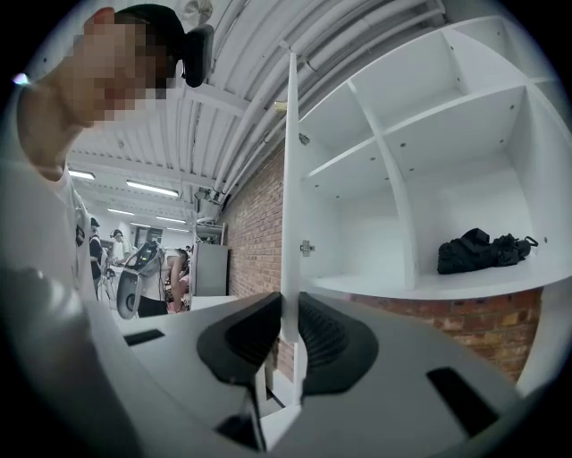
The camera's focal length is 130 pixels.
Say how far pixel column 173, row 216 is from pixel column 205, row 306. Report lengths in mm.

3833 millimetres

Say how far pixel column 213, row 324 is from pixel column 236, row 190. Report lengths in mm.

2809 millimetres

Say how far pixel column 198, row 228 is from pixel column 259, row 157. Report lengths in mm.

1885 millimetres

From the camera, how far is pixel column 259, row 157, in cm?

163.1 centimetres

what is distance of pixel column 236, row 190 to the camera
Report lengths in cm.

256.3 centimetres

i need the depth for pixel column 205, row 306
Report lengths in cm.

125.1 centimetres

